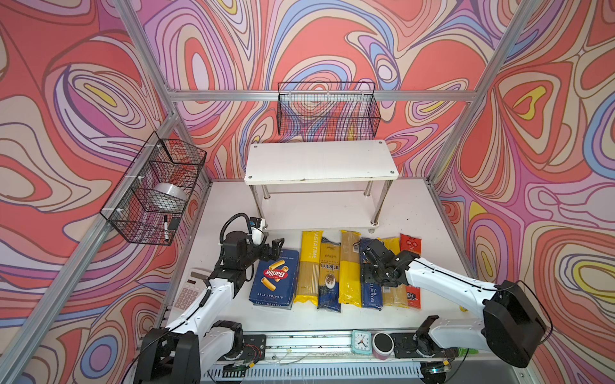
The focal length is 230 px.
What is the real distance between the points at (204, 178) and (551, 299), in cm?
140.1
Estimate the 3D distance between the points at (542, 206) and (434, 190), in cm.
59.4
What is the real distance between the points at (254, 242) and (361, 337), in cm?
45.7
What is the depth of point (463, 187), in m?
1.035
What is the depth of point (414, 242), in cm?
97.6
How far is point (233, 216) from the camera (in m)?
0.632
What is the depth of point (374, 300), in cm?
81.6
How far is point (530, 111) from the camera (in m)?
0.714
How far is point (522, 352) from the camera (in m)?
0.408
